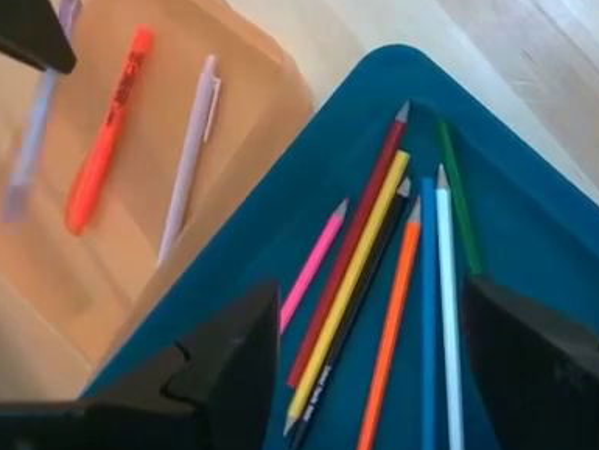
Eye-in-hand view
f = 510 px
Input: Which is further off, the pencils at x=395, y=301 or the orange-red marker at x=108, y=123?
Output: The orange-red marker.
Input: What's the camera's distance to pixel x=481, y=19? Roughly is fine.
Output: 25cm.
Input: When you look at this photo, can you tell me which of the two, pixel x=10, y=309 or pixel x=199, y=270, is positioned farther away from the camera that took it?
Output: Pixel x=10, y=309.
Input: hey which is further back, pixel x=408, y=242 or pixel x=232, y=206
Output: Pixel x=232, y=206.
